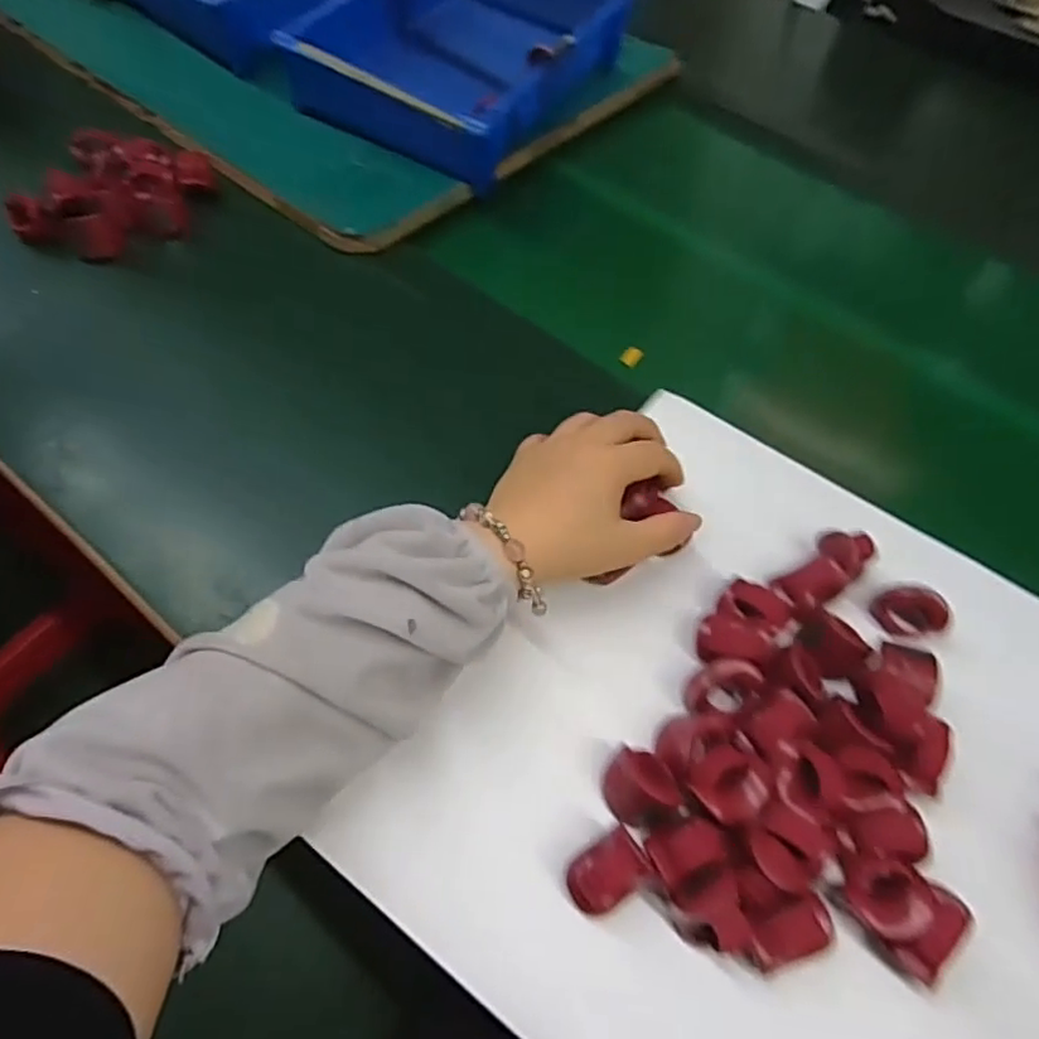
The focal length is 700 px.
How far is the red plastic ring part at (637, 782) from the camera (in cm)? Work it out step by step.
Endpoints: (601, 791), (680, 791)
Physical size ≈ 4.0 cm
Apparent size = 680 - 601 = 79 px
Distance from the camera = focal length · physical size / apparent size = 700 · 4.0 / 79 = 35.4 cm
